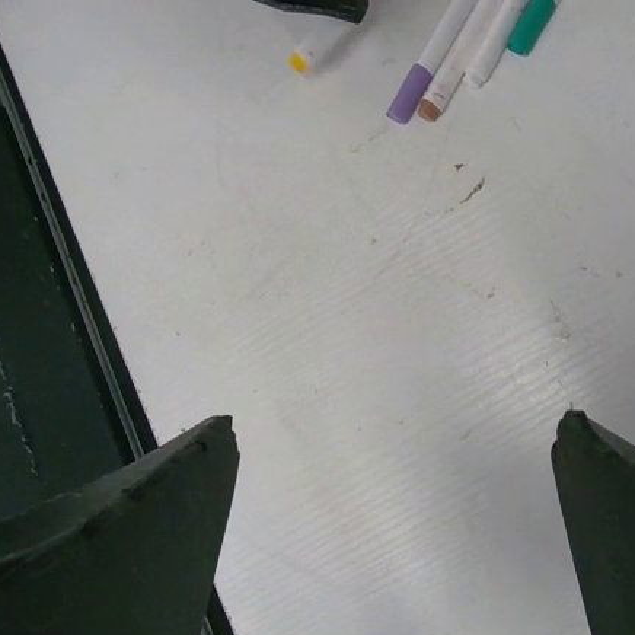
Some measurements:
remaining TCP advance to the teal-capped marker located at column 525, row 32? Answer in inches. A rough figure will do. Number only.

10

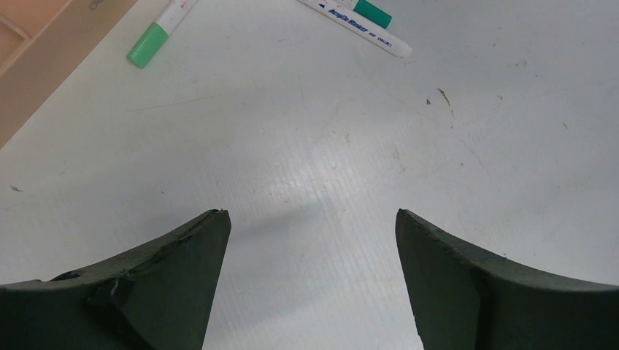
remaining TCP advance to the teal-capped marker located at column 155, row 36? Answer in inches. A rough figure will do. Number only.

5

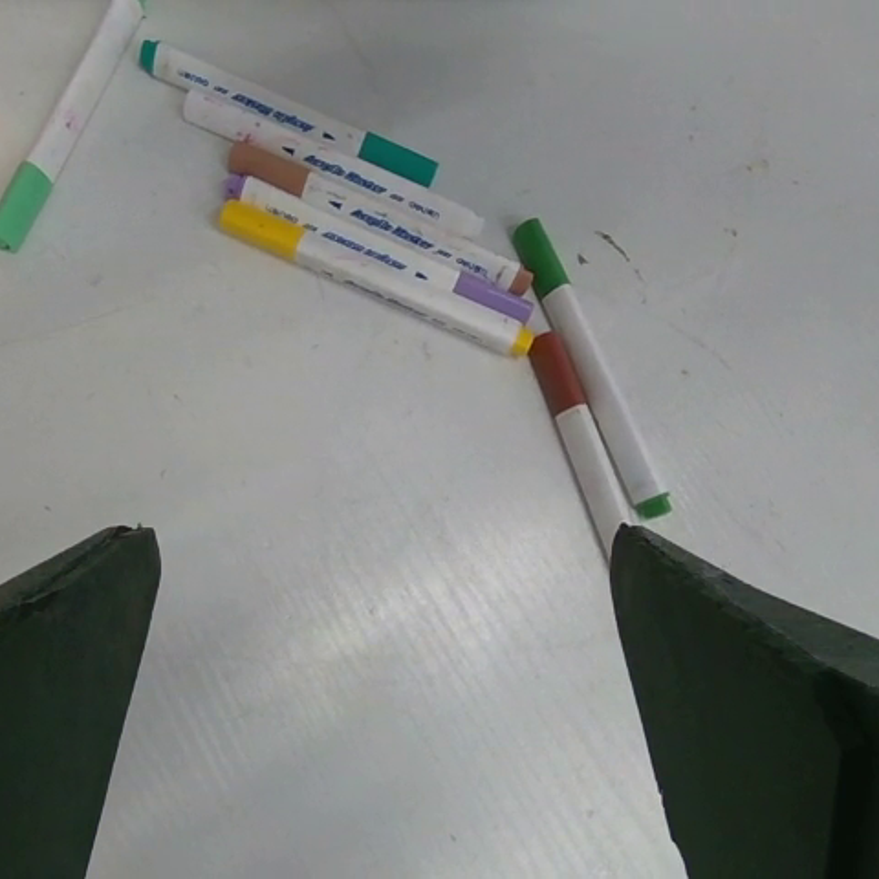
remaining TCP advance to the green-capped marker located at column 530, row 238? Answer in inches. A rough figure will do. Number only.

7

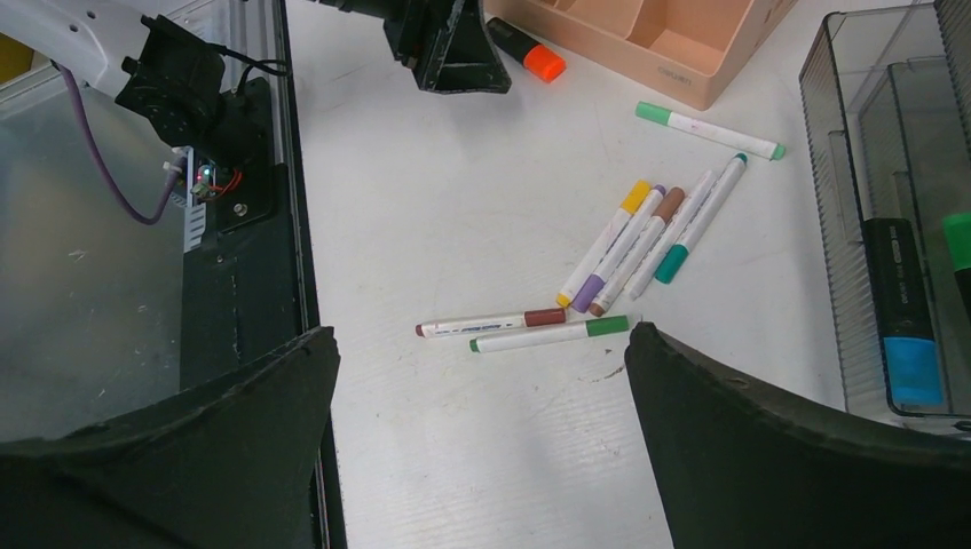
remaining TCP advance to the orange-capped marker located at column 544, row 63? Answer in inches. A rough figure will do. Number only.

15

